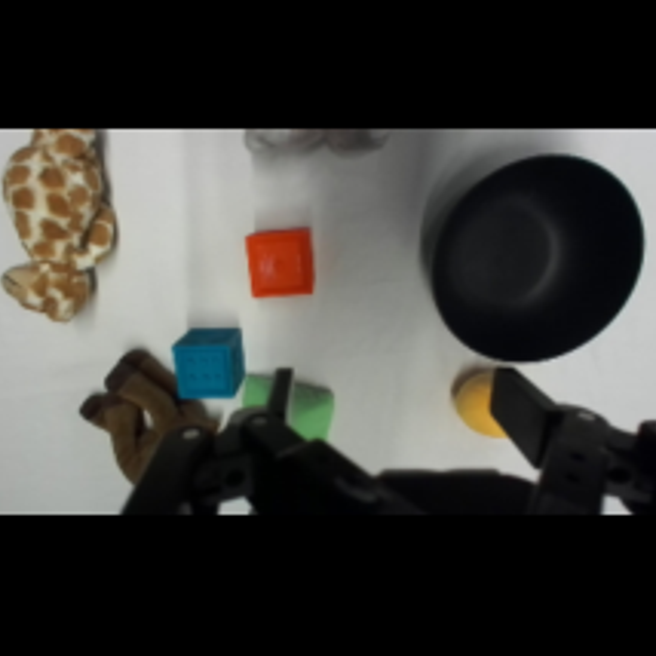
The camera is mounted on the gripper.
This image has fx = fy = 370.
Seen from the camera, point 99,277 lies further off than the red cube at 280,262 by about 0.056 metres.
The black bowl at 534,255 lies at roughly 0.366 metres from the camera.
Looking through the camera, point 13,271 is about 0.323 metres away.
